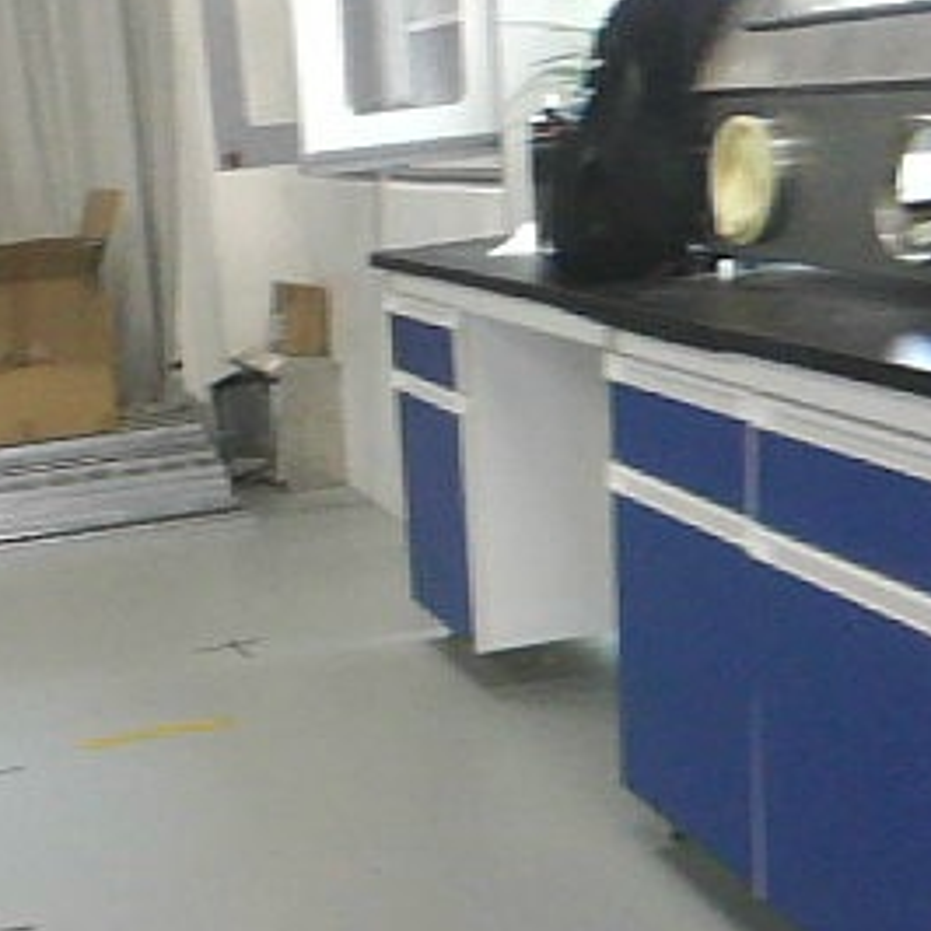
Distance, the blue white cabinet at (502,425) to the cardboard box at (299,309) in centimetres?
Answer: 193.2
